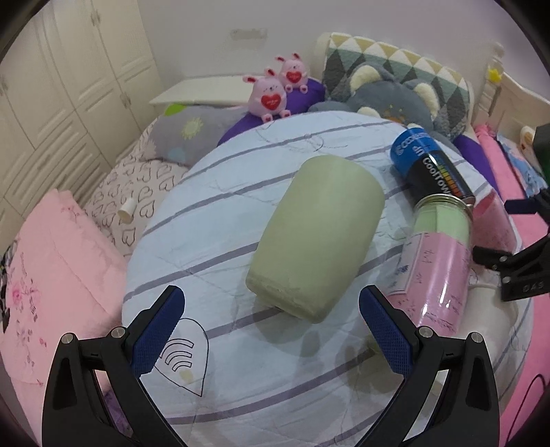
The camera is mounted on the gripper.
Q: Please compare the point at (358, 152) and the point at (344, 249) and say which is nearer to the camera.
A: The point at (344, 249)
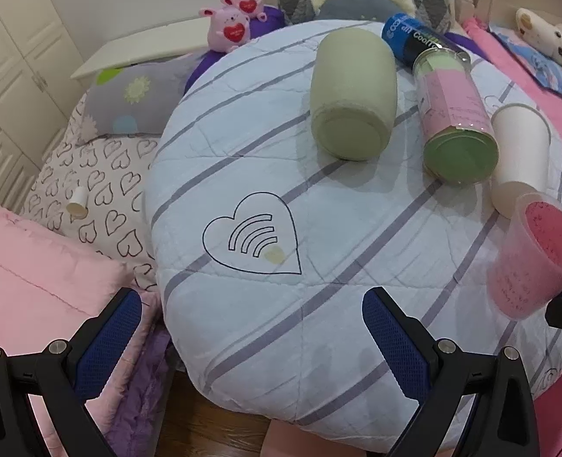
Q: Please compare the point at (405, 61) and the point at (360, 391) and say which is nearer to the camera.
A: The point at (360, 391)
